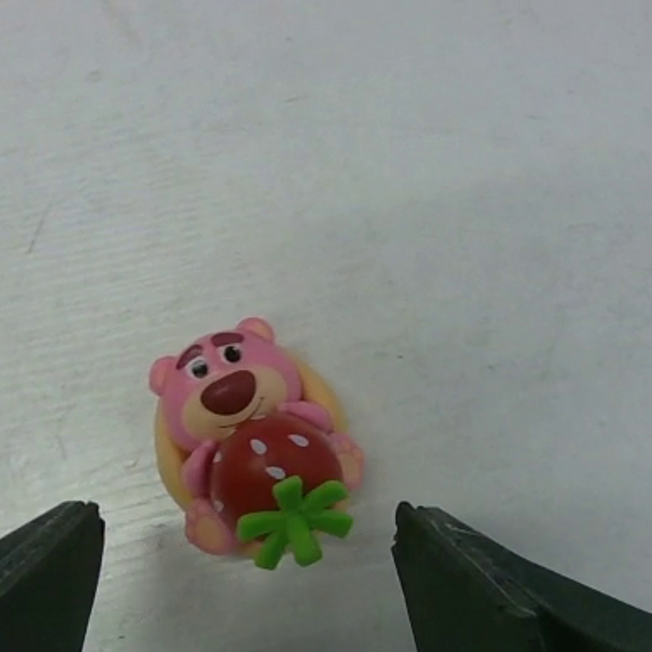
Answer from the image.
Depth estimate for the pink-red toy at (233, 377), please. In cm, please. Close to 16.5 cm.
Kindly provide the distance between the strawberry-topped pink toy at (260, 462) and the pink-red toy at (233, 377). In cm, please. My estimate is 2.8 cm.
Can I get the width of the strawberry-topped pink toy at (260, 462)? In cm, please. Just about 5.3 cm.
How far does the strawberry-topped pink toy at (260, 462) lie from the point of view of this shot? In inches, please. Approximately 5.7 in.
